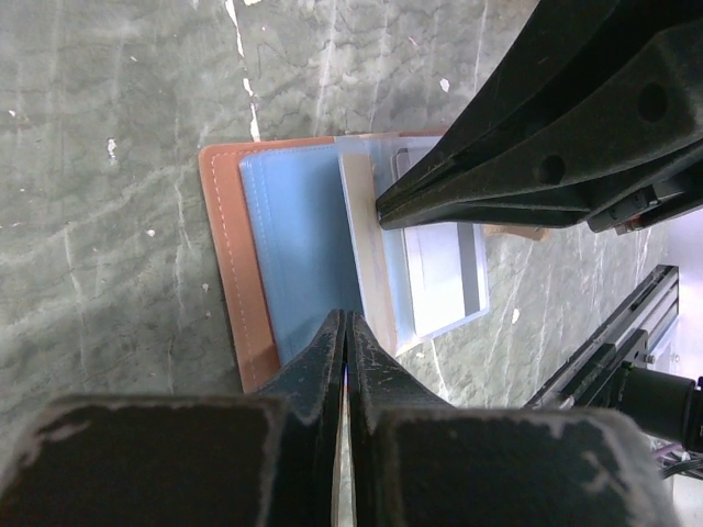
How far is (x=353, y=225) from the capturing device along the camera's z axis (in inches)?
6.64

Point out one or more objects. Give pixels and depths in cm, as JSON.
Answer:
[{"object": "pale credit card", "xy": [445, 275], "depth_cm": 21.0}]

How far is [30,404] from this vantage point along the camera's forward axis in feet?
0.375

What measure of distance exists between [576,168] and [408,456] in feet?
0.345

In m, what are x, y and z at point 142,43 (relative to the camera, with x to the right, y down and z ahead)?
(-0.061, -0.066, 0.125)

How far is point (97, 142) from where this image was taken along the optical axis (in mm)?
120

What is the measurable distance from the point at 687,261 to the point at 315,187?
671 millimetres

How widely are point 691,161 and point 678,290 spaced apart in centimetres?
66.2

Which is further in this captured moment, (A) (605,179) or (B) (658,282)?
(B) (658,282)

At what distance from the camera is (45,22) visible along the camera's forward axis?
0.110 meters

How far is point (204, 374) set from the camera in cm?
14.7

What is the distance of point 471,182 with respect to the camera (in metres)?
0.141

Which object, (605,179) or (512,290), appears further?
(512,290)

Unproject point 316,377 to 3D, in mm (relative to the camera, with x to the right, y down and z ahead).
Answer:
(-6, 21, 83)

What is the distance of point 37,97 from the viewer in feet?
0.361

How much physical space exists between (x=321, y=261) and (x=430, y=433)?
13.3 centimetres

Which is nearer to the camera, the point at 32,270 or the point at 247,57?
the point at 32,270

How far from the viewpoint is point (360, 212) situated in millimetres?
173
